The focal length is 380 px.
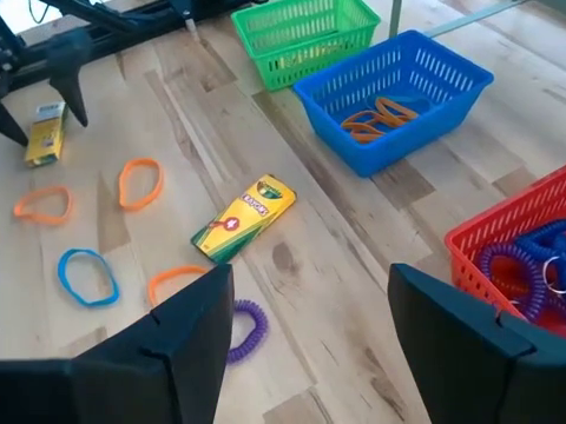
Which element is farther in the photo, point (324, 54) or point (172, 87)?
point (172, 87)

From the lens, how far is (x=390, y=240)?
32.4cm

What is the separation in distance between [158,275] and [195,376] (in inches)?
11.03

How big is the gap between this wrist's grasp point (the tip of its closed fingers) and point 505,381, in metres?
0.056

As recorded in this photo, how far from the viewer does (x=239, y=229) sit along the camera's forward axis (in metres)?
0.336

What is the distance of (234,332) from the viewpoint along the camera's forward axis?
0.964ft

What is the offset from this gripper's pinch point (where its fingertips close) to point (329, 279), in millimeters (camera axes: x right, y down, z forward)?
(28, 37, 201)

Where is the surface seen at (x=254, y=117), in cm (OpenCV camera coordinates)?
(-3.3, -11.0, 44.1)

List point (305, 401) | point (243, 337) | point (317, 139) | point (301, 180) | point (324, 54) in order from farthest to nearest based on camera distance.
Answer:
point (324, 54) > point (317, 139) > point (301, 180) > point (243, 337) > point (305, 401)

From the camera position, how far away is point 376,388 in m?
0.258

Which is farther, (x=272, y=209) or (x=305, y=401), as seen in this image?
(x=272, y=209)

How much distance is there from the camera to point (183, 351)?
64 millimetres

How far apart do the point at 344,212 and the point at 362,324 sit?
10.4 cm

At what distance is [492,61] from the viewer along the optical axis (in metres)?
0.444

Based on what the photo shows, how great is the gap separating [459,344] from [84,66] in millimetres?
634

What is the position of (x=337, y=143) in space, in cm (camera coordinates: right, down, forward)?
(5.1, -6.4, 35.6)

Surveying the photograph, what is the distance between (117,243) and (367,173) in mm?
244

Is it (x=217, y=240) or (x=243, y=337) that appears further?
(x=217, y=240)

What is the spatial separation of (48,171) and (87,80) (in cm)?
17.4

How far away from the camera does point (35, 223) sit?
1.271 ft

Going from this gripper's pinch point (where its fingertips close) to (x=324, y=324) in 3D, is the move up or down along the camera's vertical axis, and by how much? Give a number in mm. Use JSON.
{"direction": "down", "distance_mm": 67}

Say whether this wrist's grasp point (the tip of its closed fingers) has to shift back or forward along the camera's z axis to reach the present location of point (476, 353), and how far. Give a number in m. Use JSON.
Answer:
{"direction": "back", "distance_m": 0.043}

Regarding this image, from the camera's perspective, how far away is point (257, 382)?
0.887ft

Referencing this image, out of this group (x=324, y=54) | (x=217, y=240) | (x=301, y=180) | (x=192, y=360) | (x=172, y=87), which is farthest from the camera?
(x=172, y=87)

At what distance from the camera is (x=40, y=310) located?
0.327m

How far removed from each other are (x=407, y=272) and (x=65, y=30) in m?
0.729

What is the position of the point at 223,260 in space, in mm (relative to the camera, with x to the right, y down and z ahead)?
(-51, 42, 329)
